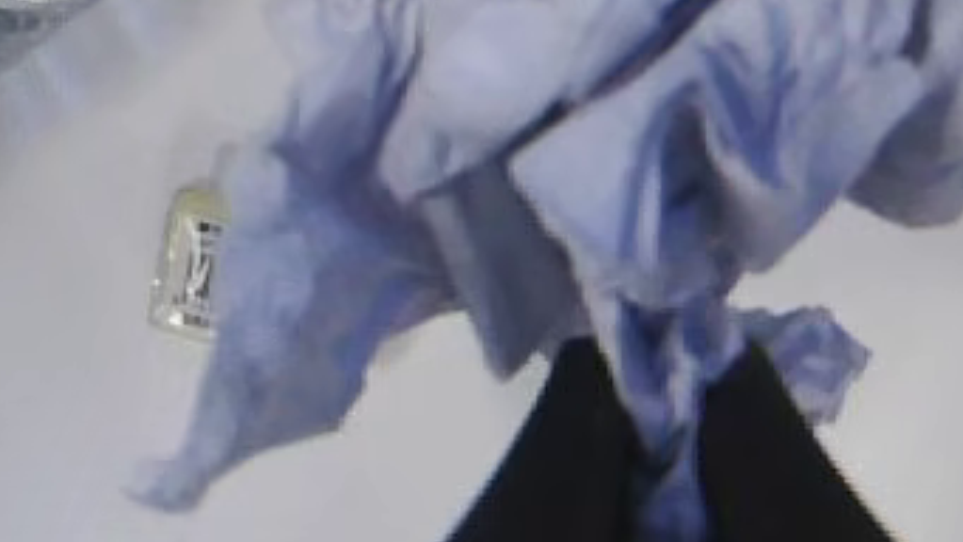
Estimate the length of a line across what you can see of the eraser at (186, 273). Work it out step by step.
Real size ≈ 2.3 cm
Endpoints: (178, 335), (198, 181)
Size in the image = √((198 - 178)² + (335 - 181)²) = 155 px
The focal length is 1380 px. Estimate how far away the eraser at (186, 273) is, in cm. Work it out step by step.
Depth = focal length × real size / size in the image = 1380 × 2.3 / 155 = 20.5 cm
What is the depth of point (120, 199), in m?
0.222
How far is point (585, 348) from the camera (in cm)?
11.4
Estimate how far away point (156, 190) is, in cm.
22.0
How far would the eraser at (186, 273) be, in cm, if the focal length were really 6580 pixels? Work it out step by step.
Depth = focal length × real size / size in the image = 6580 × 2.3 / 155 = 97.6 cm
